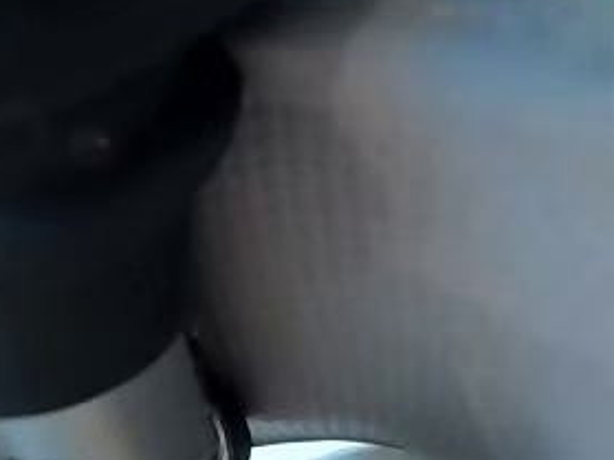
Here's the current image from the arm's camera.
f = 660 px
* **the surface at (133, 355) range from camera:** 2.7 inches.
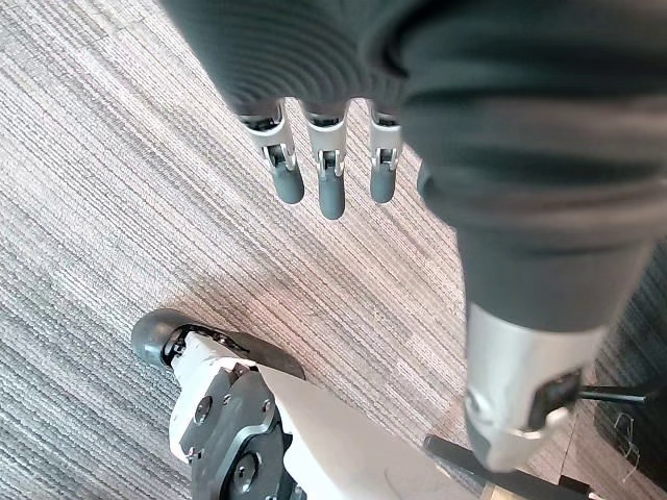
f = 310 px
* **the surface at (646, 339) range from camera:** 25.9 inches.
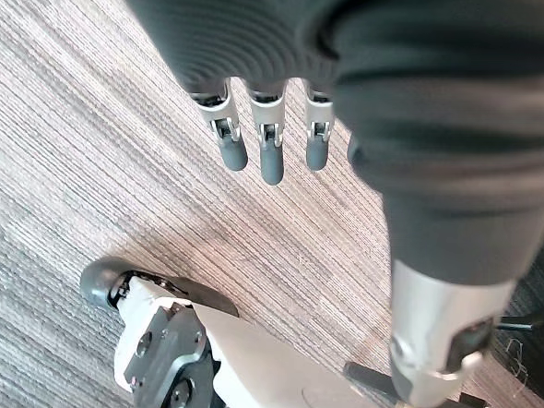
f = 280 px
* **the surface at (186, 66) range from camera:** 3.2 inches.
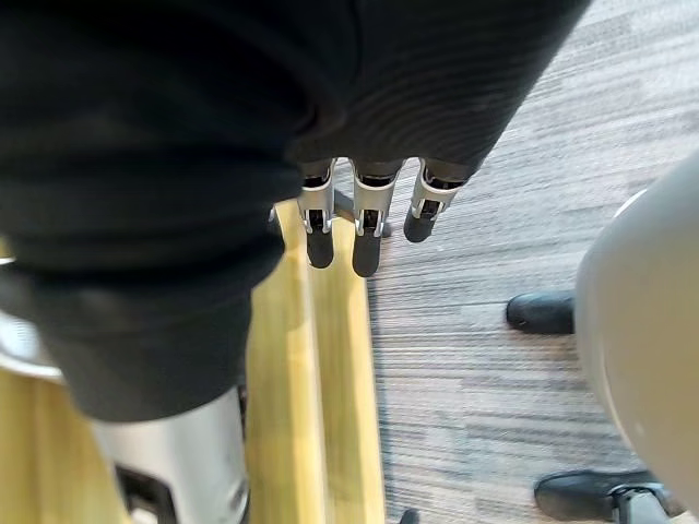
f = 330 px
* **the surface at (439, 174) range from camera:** 4.4 inches.
